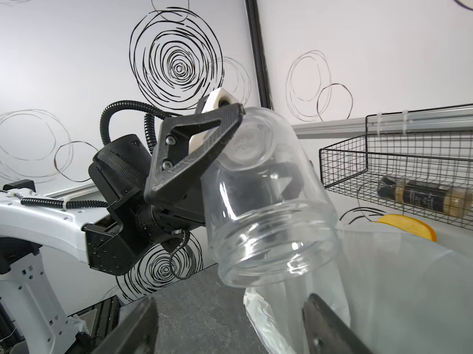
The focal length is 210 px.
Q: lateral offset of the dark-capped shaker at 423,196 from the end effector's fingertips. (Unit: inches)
Right 11.2in.
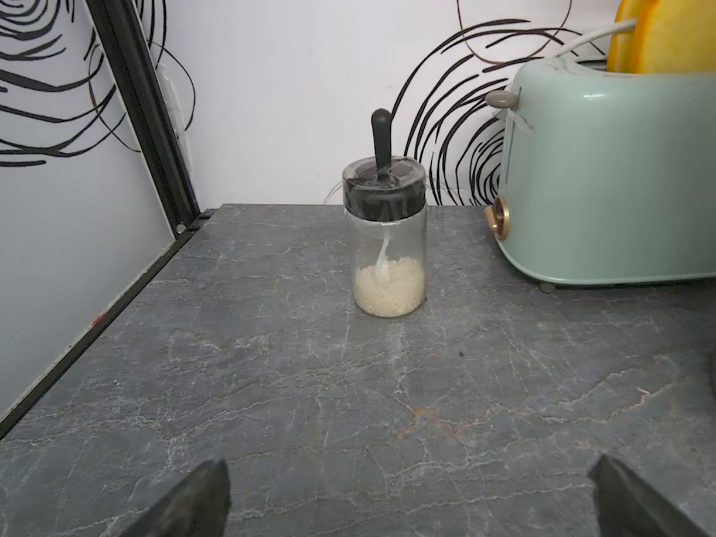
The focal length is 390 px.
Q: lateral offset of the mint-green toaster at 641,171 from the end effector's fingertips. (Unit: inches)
Right 6.5in.
